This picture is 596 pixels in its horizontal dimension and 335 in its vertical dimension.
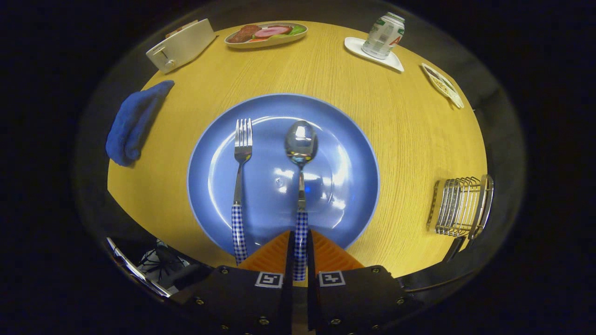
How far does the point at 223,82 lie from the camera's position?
190 mm

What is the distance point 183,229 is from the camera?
16.7cm

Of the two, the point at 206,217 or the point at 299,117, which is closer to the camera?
the point at 206,217

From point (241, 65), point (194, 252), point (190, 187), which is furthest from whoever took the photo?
point (241, 65)

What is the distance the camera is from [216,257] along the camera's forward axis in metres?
0.166

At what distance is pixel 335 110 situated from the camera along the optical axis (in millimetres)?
157

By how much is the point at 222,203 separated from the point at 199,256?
0.425ft

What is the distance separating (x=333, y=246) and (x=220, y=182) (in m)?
0.145

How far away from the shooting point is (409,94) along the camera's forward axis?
0.202 m

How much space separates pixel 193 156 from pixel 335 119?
6.65 inches

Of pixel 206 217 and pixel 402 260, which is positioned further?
pixel 402 260

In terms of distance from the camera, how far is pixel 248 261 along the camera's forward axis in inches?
3.31

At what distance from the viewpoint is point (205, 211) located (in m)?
0.145

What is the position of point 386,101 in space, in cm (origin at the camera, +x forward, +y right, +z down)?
(19.8, 13.9, -13.7)

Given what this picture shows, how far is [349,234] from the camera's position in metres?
0.152

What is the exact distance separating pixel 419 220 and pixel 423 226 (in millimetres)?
23

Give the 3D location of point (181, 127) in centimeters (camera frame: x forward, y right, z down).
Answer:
(18.2, -19.7, -8.7)

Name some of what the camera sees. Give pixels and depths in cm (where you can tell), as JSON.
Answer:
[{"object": "blue cloth", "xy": [133, 123]}, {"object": "fork", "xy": [238, 193], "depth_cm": 15.3}, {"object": "spoon", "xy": [301, 153], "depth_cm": 16.9}, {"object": "white toaster", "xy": [181, 44]}, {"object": "wire cutlery holder", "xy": [461, 204]}, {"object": "white coaster", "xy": [390, 62]}]
